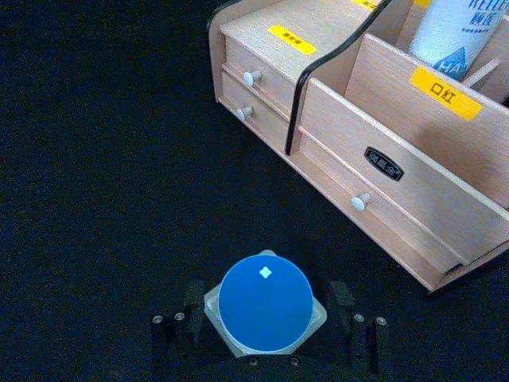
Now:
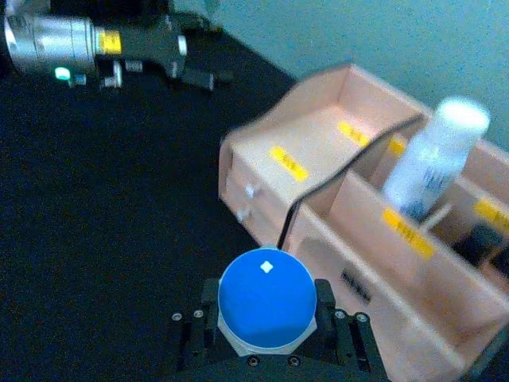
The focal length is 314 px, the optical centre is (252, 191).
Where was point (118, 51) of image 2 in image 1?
out of view
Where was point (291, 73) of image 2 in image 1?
out of view
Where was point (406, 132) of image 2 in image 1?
out of view
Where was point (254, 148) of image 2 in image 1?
[249, 27]
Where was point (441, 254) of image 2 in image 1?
[489, 110]
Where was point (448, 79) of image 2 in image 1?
out of view
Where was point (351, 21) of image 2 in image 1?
out of view
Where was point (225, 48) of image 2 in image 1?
out of view
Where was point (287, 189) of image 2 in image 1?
[293, 65]
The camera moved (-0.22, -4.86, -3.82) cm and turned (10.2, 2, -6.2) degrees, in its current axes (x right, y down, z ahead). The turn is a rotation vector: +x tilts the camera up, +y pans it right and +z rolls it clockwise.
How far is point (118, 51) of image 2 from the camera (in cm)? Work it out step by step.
Same point in image 1: out of view, so can't triangulate
Estimated depth ≈ 33.4 cm
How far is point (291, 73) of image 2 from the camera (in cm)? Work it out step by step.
Same point in image 1: out of view, so can't triangulate
Estimated depth ≈ 63.5 cm
